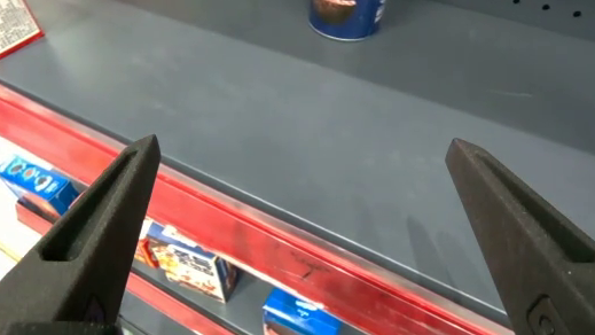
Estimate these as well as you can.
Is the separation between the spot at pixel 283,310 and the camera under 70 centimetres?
yes

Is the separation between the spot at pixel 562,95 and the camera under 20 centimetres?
no

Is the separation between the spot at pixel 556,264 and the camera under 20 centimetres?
yes

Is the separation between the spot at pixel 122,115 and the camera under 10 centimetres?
no

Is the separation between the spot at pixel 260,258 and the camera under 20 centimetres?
no

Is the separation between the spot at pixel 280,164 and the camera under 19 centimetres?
no

